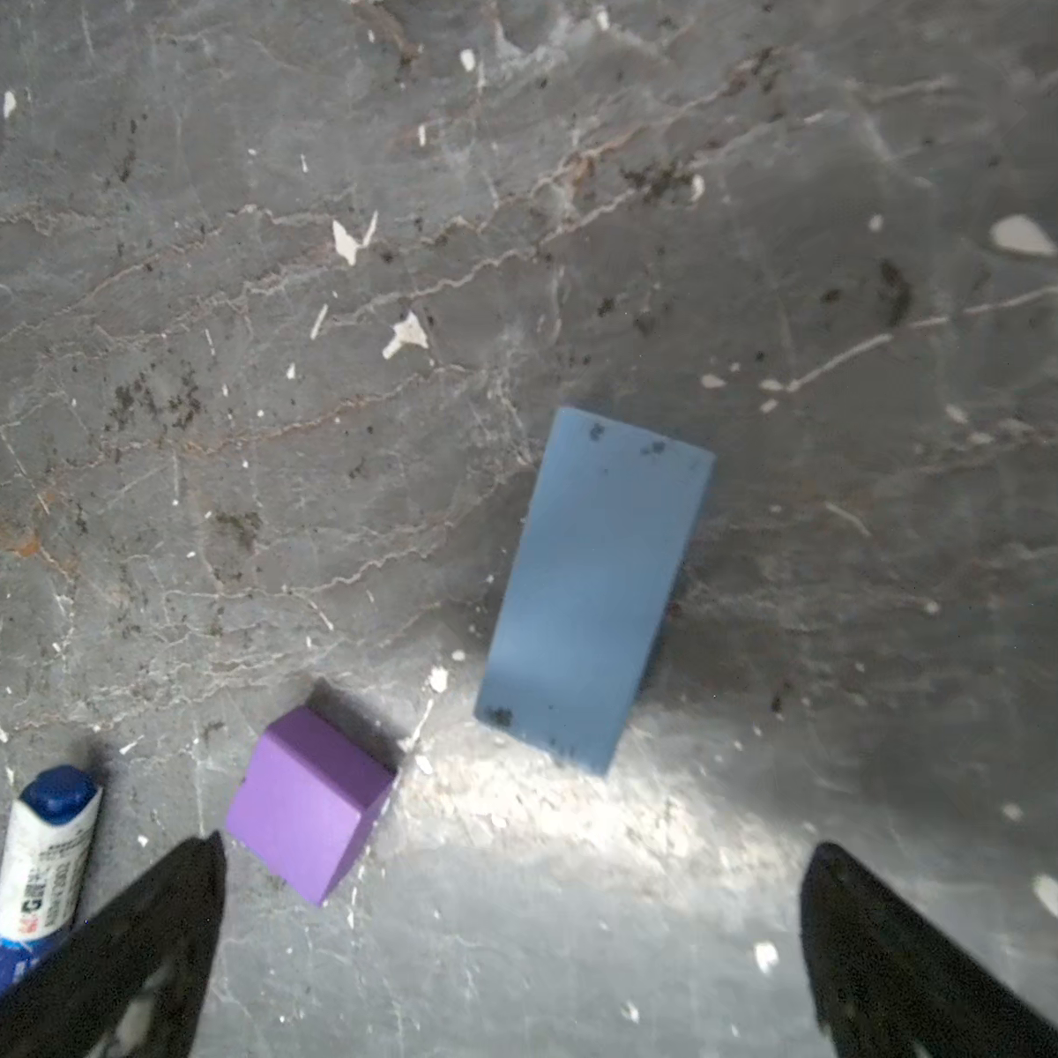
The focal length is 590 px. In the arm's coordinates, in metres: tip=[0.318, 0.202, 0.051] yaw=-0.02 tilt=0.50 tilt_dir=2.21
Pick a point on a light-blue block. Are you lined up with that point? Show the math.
Light-blue block: pixel (590, 588)
Spot straight below the gripper: (561, 763)
Error right in the picture ≈ 0.009 m
Error up in the picture ≈ 0.039 m
Picture right, in the arm's axes = (cos(yaw), sin(yaw)) = (cos(-0.02), sin(-0.02)) = (1.000, -0.020)
Picture up, in the arm's axes = (-sin(yaw), cos(yaw)) = (0.020, 1.000)
Move = error right × picture right + error up × picture up = 0.009 × (1.000, -0.020) + 0.039 × (0.020, 1.000) = (0.010, 0.039) m
Goal = tip + move = (0.318, 0.202) + (0.010, 0.039) = (0.328, 0.241) m
Length of the move = √(0.010² + 0.039²) = 0.040 m
Lined up (within 0.02 m)? 0.040 ≥ 0.02, so no
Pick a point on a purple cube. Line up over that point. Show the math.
Purple cube: pixel (308, 804)
Spot straight below the gripper: (561, 763)
Error right in the picture ≈ -0.054 m
Error up in the picture ≈ -0.010 m
Picture right, in the arm's axes = (cos(yaw), sin(yaw)) = (cos(-0.02), sin(-0.02)) = (1.000, -0.020)
Picture up, in the arm's axes = (-sin(yaw), cos(yaw)) = (0.020, 1.000)
Move = error right × picture right + error up × picture up = -0.054 × (1.000, -0.020) + (-0.010) × (0.020, 1.000) = (-0.054, -0.009) m
Goal = tip + move = (0.318, 0.202) + (-0.054, -0.009) = (0.264, 0.193) m
Length of the move = √((-0.054)² + (-0.009)²) = 0.055 m
Lined up already (within 0.02 m)? 0.055 ≥ 0.02, so no
